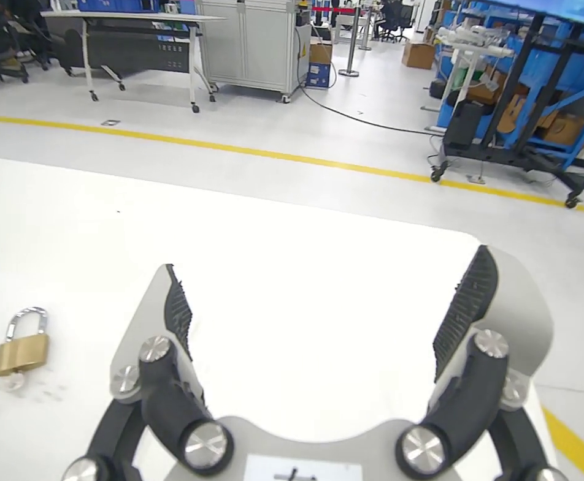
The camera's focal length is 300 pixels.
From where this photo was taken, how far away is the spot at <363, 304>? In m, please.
About 0.36 metres.
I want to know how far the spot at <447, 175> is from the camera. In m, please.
About 2.14 metres.
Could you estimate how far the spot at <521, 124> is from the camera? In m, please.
About 2.26 metres.
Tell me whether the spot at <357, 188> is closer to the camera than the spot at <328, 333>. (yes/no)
No.
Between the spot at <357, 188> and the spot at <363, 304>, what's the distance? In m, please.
About 1.69 metres.
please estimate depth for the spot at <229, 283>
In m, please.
About 0.38 metres.
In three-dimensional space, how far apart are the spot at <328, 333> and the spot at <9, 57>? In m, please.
About 5.16 metres.
